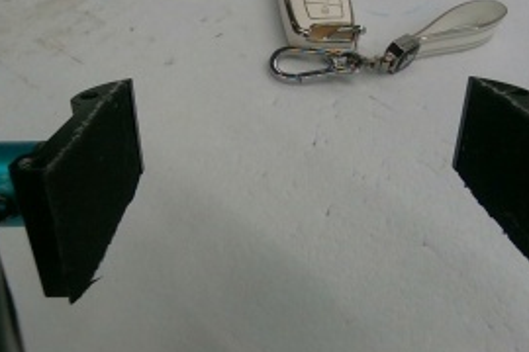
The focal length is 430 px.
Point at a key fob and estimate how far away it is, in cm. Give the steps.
Position in the image: (314, 0)
Endpoints: (281, 6), (349, 6)
Size in the image = 349 - 281 = 68 px
Actual size ≈ 3.7 cm
Depth = focal length * actual size / size in the image = 430 * 3.7 / 68 = 23.4 cm
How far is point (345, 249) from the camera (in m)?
0.154
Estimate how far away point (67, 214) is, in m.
0.075
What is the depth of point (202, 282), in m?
0.141
